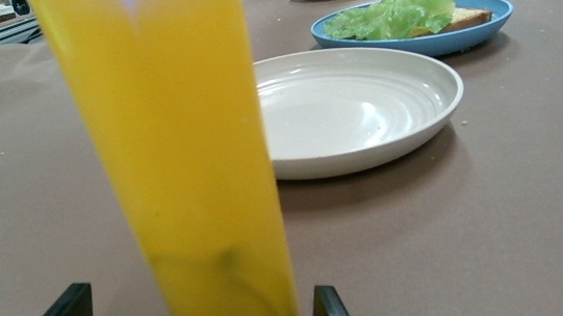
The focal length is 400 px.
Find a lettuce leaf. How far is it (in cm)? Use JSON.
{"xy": [411, 11], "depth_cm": 38.3}
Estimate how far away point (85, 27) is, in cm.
7.7
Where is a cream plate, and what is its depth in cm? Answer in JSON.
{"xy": [347, 110], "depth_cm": 29.4}
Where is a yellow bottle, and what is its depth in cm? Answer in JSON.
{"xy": [136, 1], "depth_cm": 7.5}
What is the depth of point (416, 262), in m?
0.17
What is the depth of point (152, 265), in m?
0.12
